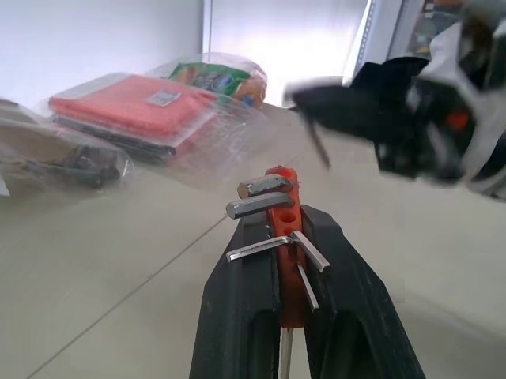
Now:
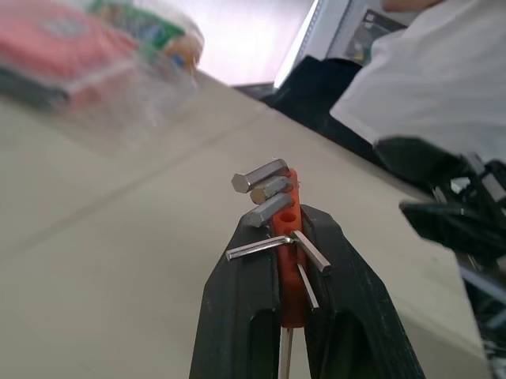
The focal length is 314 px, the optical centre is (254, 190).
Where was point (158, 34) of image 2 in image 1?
[228, 82]
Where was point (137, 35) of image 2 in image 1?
[212, 88]
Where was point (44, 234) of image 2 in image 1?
[178, 255]
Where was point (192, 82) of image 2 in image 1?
[262, 116]
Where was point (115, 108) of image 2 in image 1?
[207, 152]
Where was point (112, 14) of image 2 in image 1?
[191, 74]
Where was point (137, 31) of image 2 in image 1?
[212, 84]
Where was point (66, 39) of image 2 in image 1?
[166, 107]
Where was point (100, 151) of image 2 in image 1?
[202, 189]
